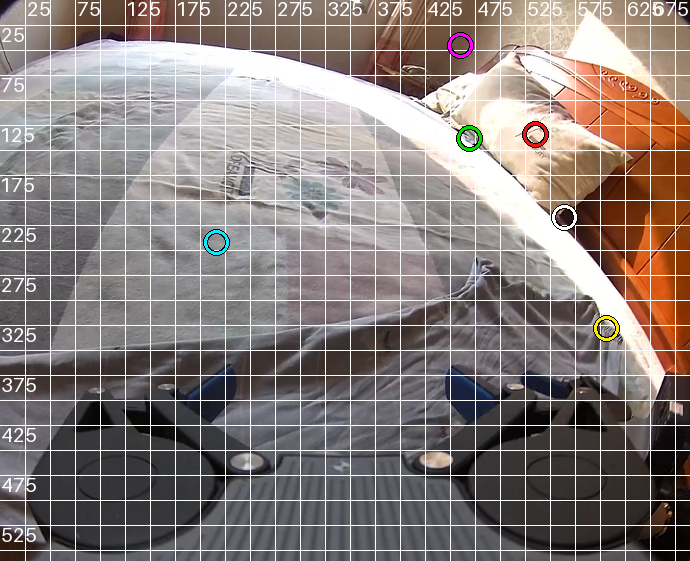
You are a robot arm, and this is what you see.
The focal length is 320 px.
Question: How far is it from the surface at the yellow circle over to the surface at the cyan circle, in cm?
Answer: 56

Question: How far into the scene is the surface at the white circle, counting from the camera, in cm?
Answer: 85

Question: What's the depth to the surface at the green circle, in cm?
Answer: 108

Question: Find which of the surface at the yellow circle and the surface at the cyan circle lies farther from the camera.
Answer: surface at the yellow circle

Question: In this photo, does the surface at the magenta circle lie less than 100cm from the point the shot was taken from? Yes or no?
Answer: No.

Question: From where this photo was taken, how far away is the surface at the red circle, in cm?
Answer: 79

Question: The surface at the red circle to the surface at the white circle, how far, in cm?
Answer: 29

